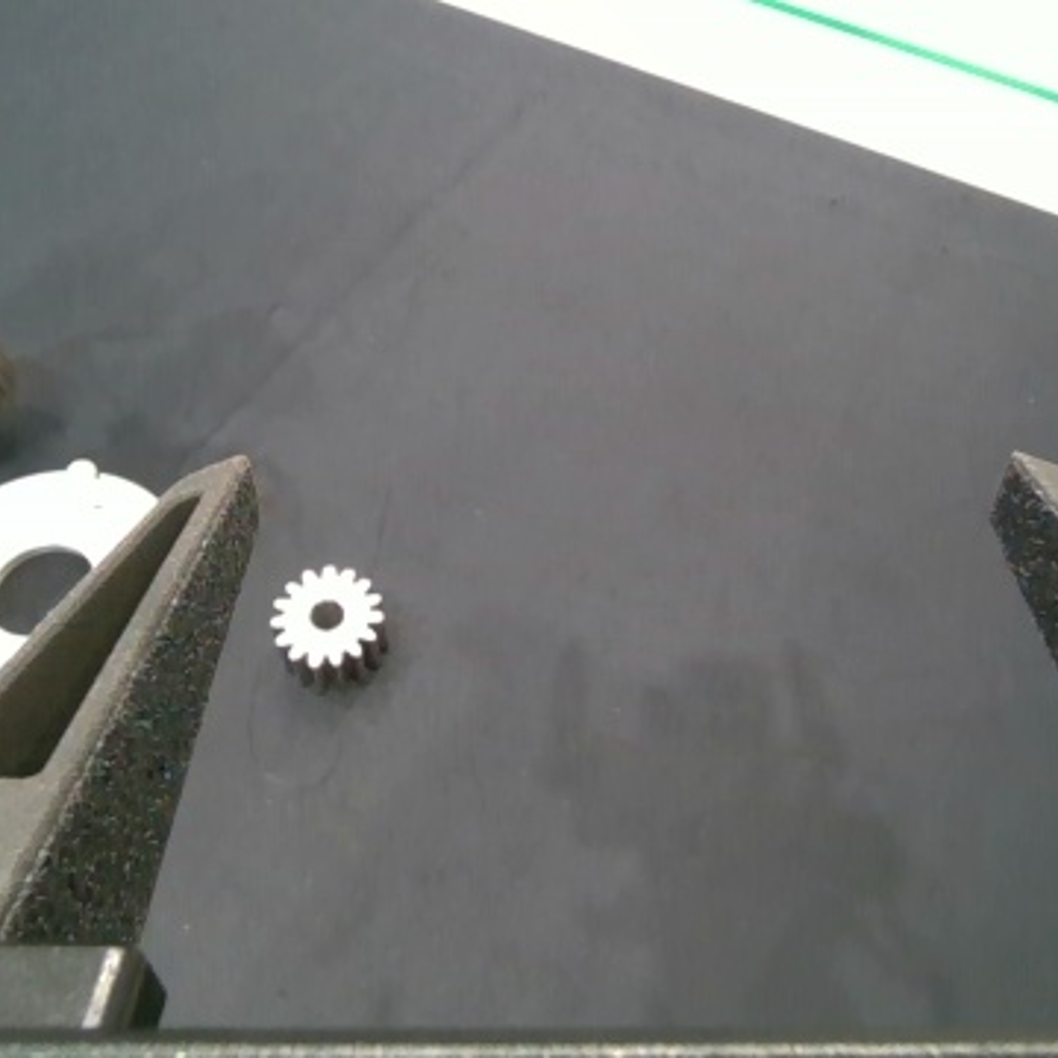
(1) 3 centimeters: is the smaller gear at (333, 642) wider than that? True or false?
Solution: True.
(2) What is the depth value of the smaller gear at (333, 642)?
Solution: 0.433 meters.
